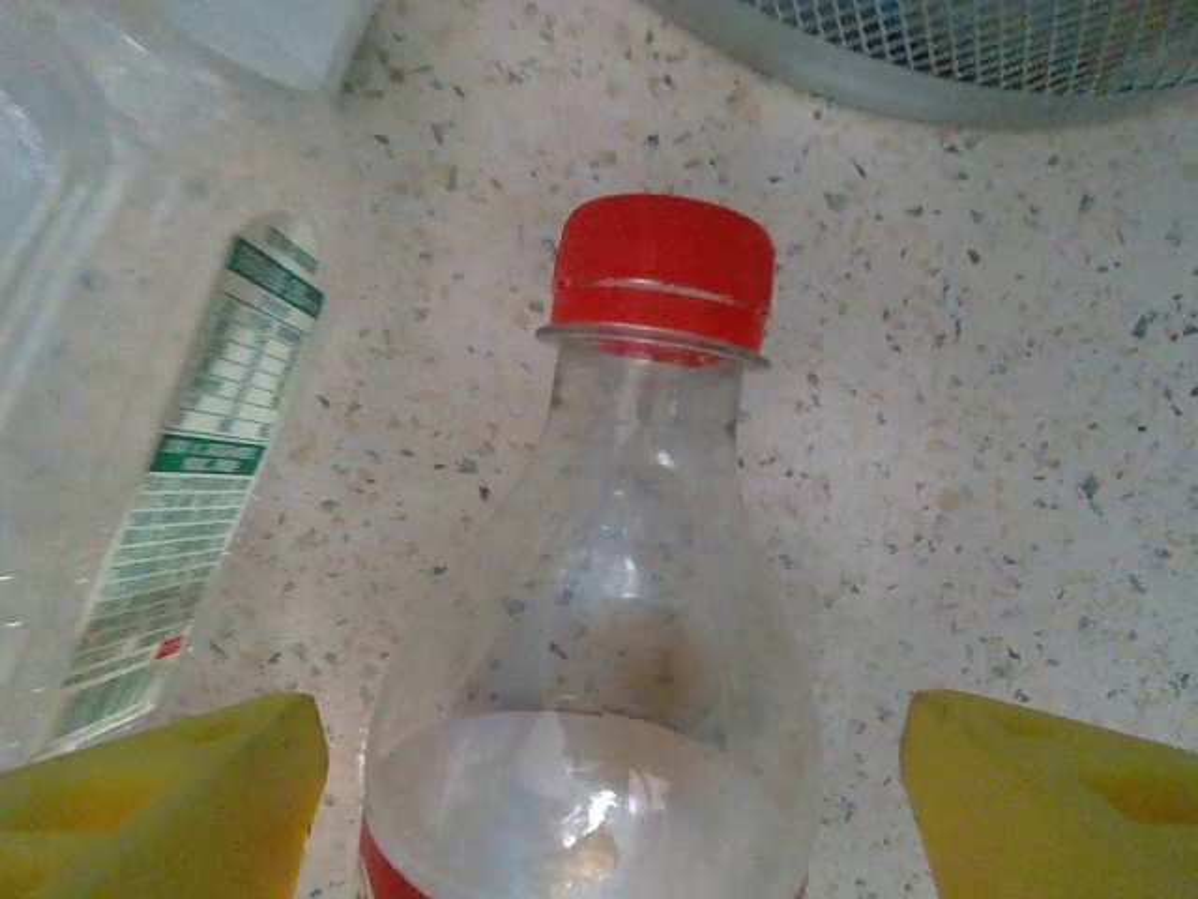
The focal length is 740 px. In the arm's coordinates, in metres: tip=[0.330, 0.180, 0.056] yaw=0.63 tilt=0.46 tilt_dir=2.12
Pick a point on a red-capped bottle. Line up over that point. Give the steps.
Red-capped bottle: pixel (592, 731)
Spot straight below the gripper: (611, 722)
Gap right in the image ≈ -0.003 m
Gap up in the image ≈ -0.001 m
Image right, in the arm's axes = (cos(yaw), sin(yaw)) = (cos(0.63), sin(0.63)) = (0.808, 0.589)
Image up, in the arm's axes = (-sin(yaw), cos(yaw)) = (-0.589, 0.808)
Move = gap right * image right + gap up * image up = -0.003 * (0.808, 0.589) + (-0.001) * (-0.589, 0.808) = (-0.002, -0.003) m
Goal = tip + move = (0.330, 0.180) + (-0.002, -0.003) = (0.328, 0.177) m
Distance to move = sqrt((-0.002)^2 + (-0.003)^2) = 0.004 m
Lined up already (within 0.02 m)? 0.004 < 0.02, so yes
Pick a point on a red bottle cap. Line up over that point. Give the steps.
Red bottle cap: pixel (646, 261)
Spot straight below the gripper: (611, 722)
Gap right in the image ≈ 0.004 m
Gap up in the image ≈ 0.060 m
Image right, in the arm's axes = (cos(yaw), sin(yaw)) = (cos(0.63), sin(0.63)) = (0.808, 0.589)
Image up, in the arm's axes = (-sin(yaw), cos(yaw)) = (-0.589, 0.808)
Move = gap right * image right + gap up * image up = 0.004 * (0.808, 0.589) + 0.060 * (-0.589, 0.808) = (-0.032, 0.051) m
Goal = tip + move = (0.330, 0.180) + (-0.032, 0.051) = (0.298, 0.231) m
Distance to move = sqrt((-0.032)^2 + 0.051^2) = 0.060 m
Lined up already (within 0.02 m)? 0.060 >= 0.02, so no
